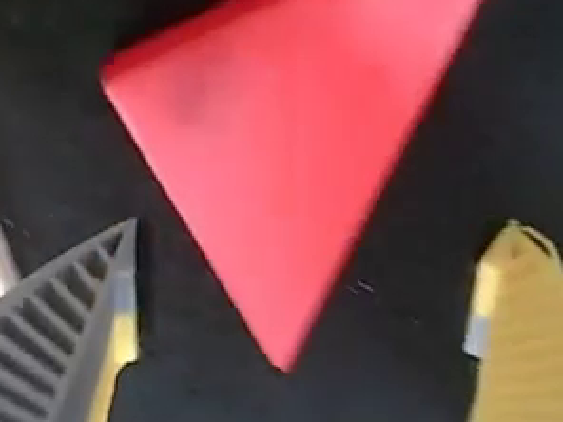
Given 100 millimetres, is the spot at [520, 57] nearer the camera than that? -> no
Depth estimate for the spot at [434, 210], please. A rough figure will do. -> 165 millimetres
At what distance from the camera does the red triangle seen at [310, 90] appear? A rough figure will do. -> 138 millimetres
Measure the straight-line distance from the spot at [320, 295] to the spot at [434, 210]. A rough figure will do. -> 26 millimetres
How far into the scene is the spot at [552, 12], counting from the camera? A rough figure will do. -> 145 millimetres
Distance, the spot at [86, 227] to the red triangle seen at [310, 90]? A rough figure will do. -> 49 millimetres
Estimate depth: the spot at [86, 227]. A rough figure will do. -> 155 millimetres
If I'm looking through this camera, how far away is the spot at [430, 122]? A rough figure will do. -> 154 millimetres
